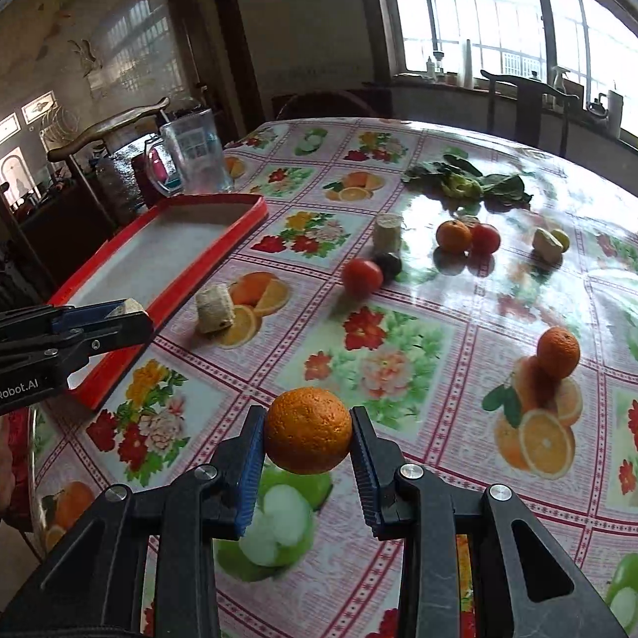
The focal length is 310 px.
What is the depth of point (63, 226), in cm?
88.9
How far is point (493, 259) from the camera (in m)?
0.251
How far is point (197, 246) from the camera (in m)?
0.344
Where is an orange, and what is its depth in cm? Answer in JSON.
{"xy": [307, 423], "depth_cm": 10.1}
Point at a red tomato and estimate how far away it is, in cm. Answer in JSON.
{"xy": [362, 277], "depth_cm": 22.6}
